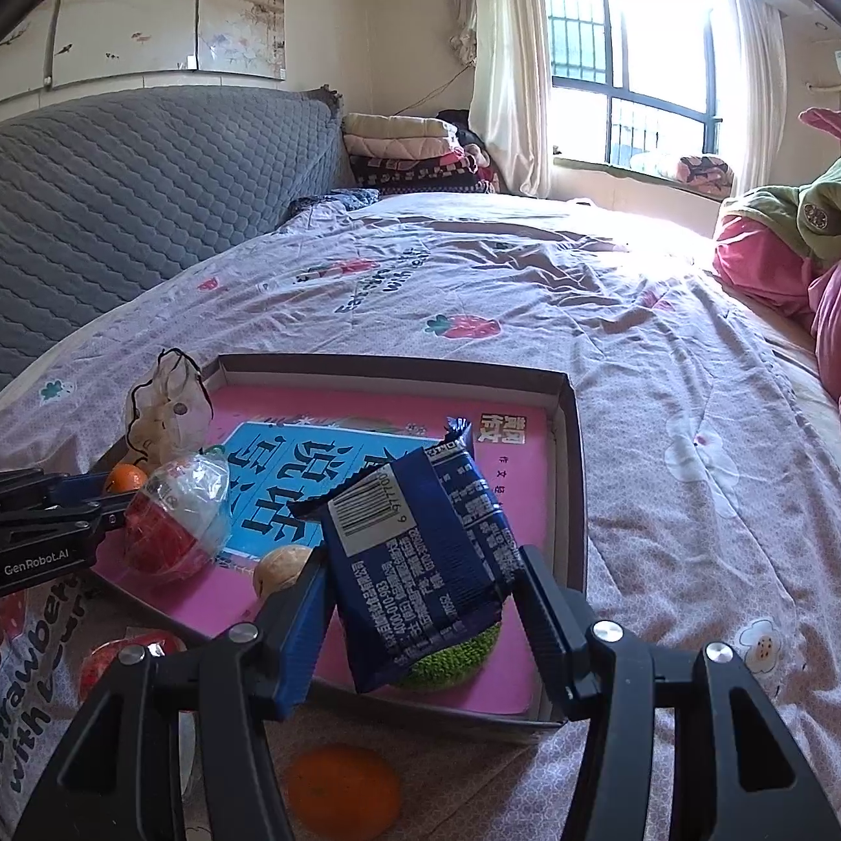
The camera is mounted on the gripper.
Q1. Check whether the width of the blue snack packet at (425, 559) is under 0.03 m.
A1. No

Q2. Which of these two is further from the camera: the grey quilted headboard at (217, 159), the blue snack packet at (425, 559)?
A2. grey quilted headboard

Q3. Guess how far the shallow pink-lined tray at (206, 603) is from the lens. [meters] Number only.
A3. 0.165

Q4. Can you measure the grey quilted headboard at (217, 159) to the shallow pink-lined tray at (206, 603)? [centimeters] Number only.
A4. 118.9

